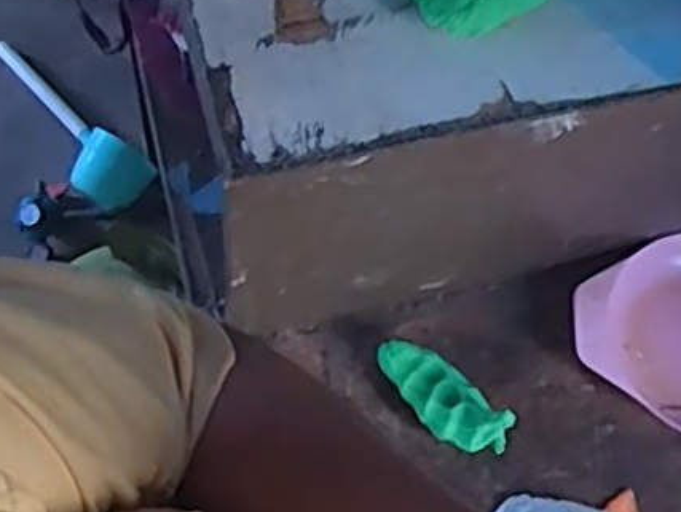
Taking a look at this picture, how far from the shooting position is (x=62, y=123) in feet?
4.984

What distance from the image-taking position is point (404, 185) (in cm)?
48.5

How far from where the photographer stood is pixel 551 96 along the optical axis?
0.463 metres

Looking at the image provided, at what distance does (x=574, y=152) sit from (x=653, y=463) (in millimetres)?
246

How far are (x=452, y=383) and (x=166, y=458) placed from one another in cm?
33.8

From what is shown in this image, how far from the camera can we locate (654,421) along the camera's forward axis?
64.8cm

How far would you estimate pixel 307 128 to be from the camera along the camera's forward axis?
1.463 feet

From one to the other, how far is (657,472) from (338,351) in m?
0.222

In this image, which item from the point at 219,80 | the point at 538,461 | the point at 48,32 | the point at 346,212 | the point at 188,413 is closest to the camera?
the point at 188,413

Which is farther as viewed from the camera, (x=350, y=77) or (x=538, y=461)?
(x=538, y=461)

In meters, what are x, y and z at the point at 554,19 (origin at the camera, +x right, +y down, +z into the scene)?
(0.109, -0.121, 0.484)

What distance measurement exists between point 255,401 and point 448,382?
0.315m

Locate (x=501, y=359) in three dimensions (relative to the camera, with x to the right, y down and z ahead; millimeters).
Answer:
(111, 72, 664)

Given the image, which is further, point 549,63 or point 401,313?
point 401,313

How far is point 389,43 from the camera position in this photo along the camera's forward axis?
1.545 feet

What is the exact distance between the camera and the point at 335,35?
0.471 metres

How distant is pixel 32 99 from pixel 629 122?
1255 millimetres

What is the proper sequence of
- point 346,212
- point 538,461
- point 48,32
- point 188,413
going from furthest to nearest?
point 48,32, point 538,461, point 346,212, point 188,413

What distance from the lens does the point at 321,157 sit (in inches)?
17.31

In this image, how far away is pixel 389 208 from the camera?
507 millimetres

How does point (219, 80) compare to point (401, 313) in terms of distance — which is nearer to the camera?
point (219, 80)

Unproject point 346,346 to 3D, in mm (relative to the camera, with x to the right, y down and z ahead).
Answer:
(4, 63, 655)

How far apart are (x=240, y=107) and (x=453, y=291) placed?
0.278 m
